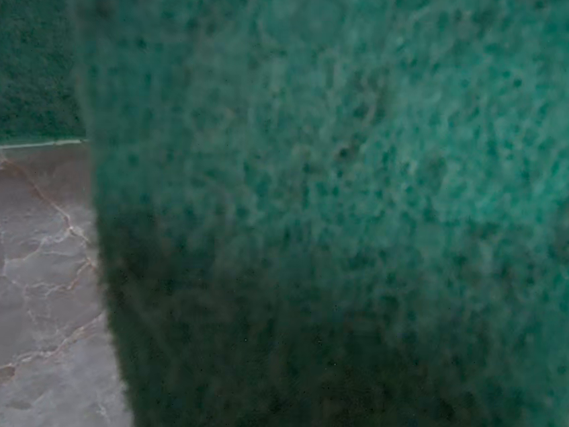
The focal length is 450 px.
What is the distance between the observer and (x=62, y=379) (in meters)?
0.21

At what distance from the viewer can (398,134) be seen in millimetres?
49

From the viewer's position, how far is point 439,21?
45 millimetres

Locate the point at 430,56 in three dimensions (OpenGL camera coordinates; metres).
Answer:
(0.016, 0.016, -0.046)

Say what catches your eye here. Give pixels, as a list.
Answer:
- dark green sponge (359, 176)

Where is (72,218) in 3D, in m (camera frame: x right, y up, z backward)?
(-0.085, -0.001, -0.200)

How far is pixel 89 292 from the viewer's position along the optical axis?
0.670 ft

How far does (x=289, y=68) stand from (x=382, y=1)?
12 millimetres

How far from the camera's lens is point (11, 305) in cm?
20.7

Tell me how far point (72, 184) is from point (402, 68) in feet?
0.59

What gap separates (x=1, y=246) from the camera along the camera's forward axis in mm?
204

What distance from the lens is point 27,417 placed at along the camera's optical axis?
0.701ft

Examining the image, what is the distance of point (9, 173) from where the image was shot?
0.20 m
